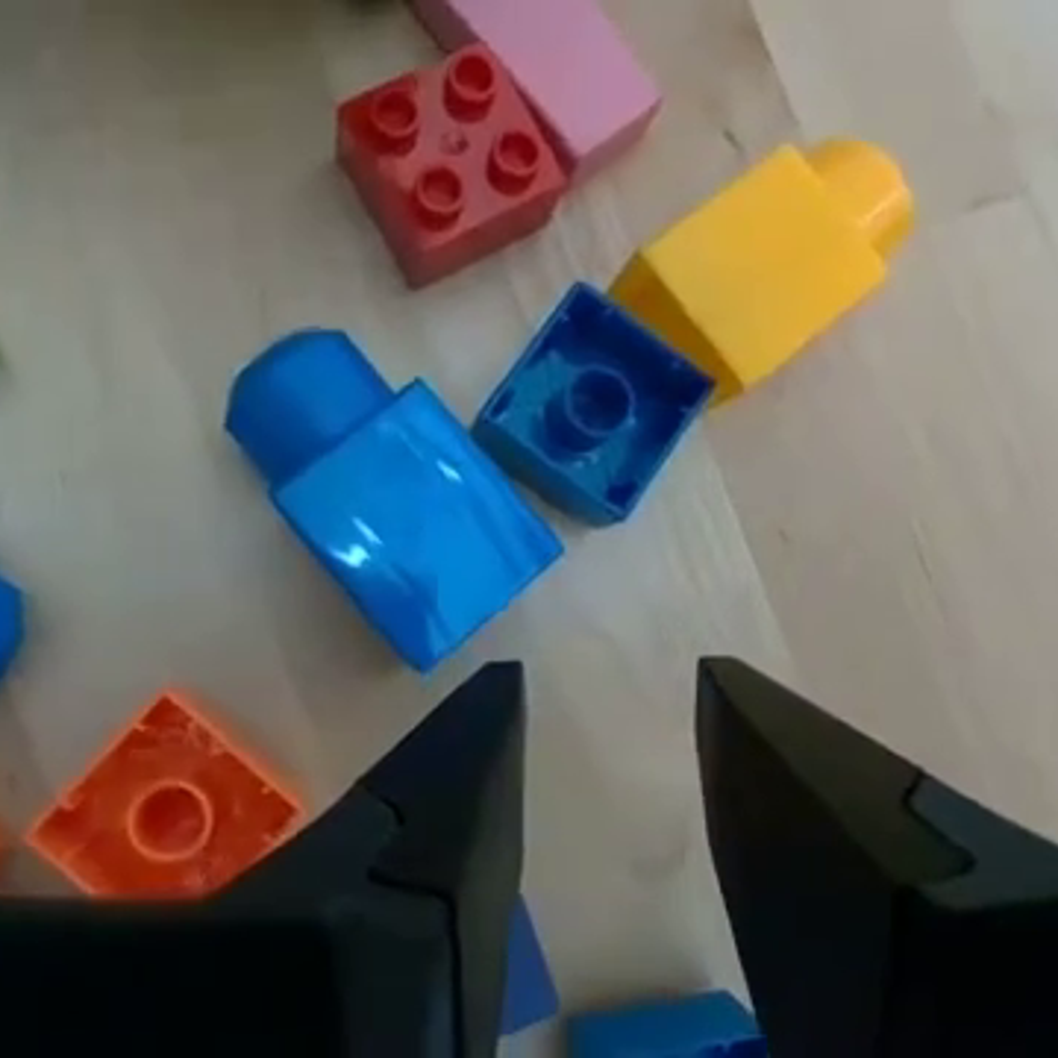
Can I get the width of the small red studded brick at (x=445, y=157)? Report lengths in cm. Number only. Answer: 3.4
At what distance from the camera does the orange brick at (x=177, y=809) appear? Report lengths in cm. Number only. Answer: 15.2
